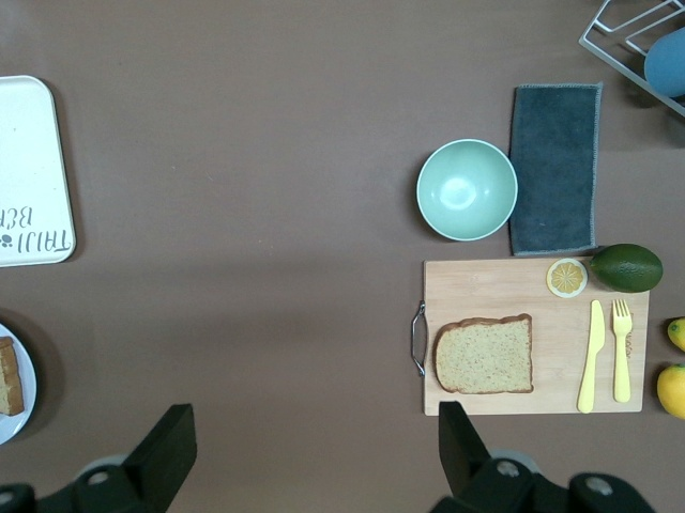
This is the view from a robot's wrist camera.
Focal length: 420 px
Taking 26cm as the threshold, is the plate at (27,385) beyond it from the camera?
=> yes
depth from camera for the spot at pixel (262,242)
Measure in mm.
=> 606mm
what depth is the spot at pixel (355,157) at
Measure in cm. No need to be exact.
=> 59cm
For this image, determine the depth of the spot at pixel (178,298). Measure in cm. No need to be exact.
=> 62cm
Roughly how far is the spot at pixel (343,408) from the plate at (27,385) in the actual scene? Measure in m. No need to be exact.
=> 0.47m
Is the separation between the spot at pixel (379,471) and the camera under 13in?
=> no
